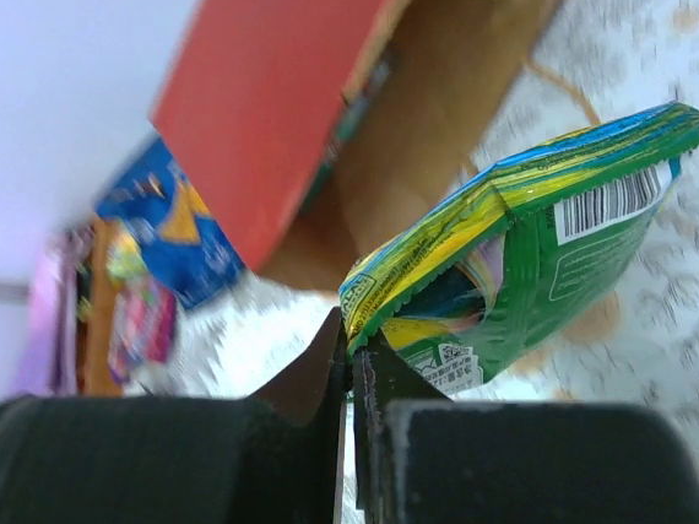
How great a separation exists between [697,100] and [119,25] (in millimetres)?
581

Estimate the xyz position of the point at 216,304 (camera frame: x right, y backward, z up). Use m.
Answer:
(-0.149, -0.539, -0.048)

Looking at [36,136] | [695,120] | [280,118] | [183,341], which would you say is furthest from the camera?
[36,136]

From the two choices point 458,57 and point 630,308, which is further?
point 458,57

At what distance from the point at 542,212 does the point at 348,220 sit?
290 millimetres

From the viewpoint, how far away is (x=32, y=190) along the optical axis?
0.737m

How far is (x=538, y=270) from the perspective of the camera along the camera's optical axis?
136mm

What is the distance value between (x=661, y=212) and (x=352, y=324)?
202mm

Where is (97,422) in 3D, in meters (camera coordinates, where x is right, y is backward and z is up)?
(-0.018, -0.034, -0.011)

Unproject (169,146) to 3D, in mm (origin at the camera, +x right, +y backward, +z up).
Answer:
(-151, -403, 97)

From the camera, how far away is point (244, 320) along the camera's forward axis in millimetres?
494

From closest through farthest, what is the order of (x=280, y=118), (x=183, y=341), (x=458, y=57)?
(x=280, y=118), (x=458, y=57), (x=183, y=341)

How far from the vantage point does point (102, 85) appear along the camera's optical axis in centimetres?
61.4

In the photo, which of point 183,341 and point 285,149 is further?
point 183,341

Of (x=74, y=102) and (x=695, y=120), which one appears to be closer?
(x=695, y=120)

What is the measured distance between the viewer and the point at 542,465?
0.102 feet

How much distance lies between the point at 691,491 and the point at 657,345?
0.239 meters

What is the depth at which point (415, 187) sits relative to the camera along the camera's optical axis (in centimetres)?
35.8

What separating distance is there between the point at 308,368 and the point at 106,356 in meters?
0.686

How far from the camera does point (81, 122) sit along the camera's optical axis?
653 millimetres

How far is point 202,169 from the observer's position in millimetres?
350

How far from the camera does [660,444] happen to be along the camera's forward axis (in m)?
0.032

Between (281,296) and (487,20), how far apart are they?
28.7 cm
